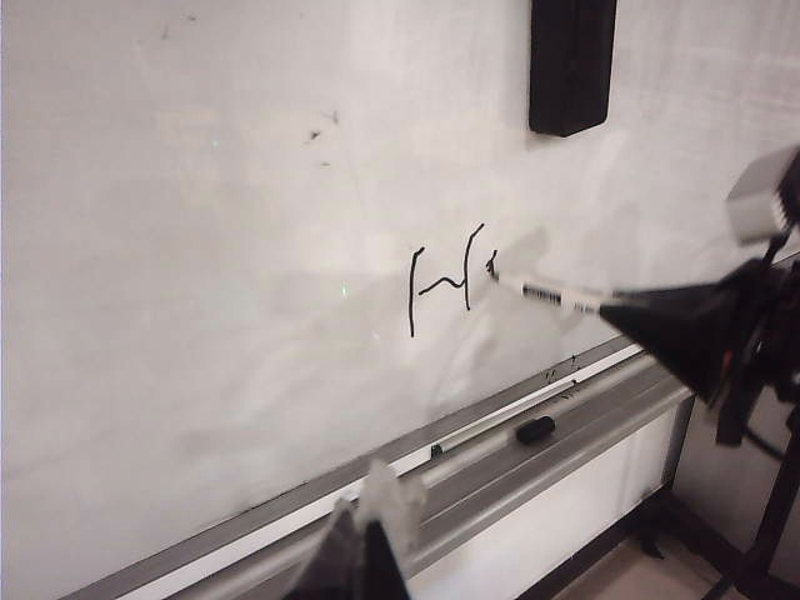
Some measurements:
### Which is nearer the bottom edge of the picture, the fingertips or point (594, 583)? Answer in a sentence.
Point (594, 583) is closer to the bottom edge than the fingertips.

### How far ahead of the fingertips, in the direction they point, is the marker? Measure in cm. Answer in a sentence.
In the gripper's forward direction, the gap from the tips to the marker measures 19.6 cm.

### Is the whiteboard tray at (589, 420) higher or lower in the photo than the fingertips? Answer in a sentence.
The whiteboard tray at (589, 420) is higher in the photo.

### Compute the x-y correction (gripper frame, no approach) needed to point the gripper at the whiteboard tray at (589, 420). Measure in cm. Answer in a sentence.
The sideways and vertical offset from the gripper's axis to the whiteboard tray at (589, 420) is 16.9 cm right and 14.8 cm down.

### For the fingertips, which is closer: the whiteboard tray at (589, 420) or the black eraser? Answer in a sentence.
In the comparison of the whiteboard tray and the black eraser, the gripper's nearest is the black eraser.

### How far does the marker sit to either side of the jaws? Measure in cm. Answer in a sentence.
Relative to the jaws, the side-to-side position of the marker is 10.8 cm right.

